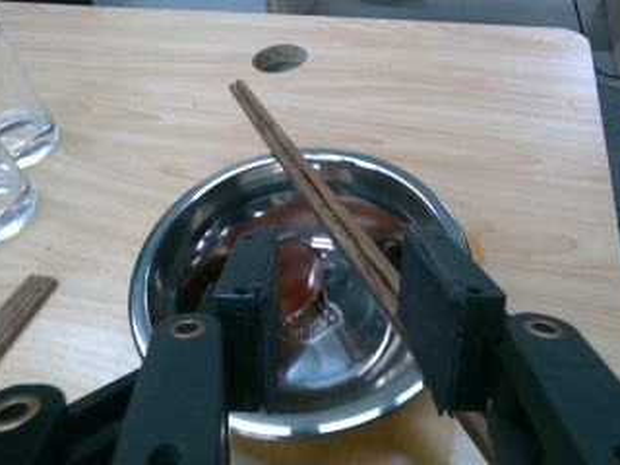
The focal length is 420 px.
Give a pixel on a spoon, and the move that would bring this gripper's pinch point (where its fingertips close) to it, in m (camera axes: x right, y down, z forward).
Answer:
(297,276), offset (-0.013, 0.014, 0.089)

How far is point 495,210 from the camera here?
241 millimetres

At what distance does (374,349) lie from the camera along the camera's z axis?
7.31 inches

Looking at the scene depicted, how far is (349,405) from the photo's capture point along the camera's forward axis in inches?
5.21

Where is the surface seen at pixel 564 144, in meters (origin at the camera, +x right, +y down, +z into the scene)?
(0.163, -0.057, 0.270)

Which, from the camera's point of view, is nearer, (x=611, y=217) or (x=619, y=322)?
(x=619, y=322)

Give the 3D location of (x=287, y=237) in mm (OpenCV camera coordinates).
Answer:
(-12, 3, 220)

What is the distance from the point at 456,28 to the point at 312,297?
31.0 centimetres

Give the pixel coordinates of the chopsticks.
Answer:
[303, 165]

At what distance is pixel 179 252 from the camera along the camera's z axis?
0.626 feet

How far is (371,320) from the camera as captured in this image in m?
0.20

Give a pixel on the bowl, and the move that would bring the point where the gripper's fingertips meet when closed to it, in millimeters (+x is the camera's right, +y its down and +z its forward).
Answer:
(140, 281), offset (-76, 13, 57)

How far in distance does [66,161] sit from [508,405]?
331 millimetres

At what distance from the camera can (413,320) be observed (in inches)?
3.56

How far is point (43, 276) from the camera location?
0.24 meters

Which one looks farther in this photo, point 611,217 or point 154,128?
point 154,128

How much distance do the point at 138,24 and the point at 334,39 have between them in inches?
8.82

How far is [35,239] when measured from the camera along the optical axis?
0.26 m

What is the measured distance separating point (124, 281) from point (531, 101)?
29.6 cm

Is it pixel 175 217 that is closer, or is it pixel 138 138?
pixel 175 217
